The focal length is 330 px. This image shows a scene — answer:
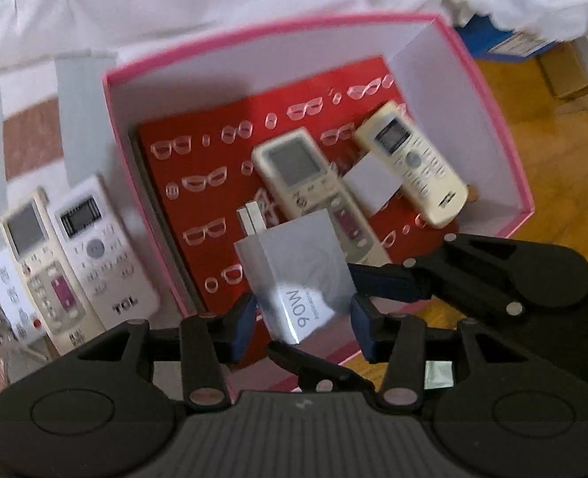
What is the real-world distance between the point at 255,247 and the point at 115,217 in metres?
0.152

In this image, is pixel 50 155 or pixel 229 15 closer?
pixel 50 155

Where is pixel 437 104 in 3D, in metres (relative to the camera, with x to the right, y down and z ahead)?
(0.144, -0.134, 0.289)

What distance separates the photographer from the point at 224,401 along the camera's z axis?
0.061m

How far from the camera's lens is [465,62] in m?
0.239

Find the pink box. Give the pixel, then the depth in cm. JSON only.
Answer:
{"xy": [514, 164], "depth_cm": 24.2}

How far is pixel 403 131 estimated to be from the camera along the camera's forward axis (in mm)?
279

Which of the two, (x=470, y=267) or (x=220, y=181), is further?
(x=220, y=181)

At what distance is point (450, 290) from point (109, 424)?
5.48 inches

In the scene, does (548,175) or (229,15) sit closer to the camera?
(229,15)

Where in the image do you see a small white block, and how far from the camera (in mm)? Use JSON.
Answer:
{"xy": [370, 186], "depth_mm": 266}

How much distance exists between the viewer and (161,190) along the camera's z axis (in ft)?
0.738

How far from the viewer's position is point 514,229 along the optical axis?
0.228 meters

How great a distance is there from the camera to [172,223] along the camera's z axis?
22.5cm

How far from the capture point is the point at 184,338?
86mm

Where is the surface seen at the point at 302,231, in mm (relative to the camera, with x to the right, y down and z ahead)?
(4, -3, 158)

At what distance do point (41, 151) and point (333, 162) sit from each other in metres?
0.268

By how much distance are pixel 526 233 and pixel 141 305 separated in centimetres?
49.3

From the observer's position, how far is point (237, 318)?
0.382ft
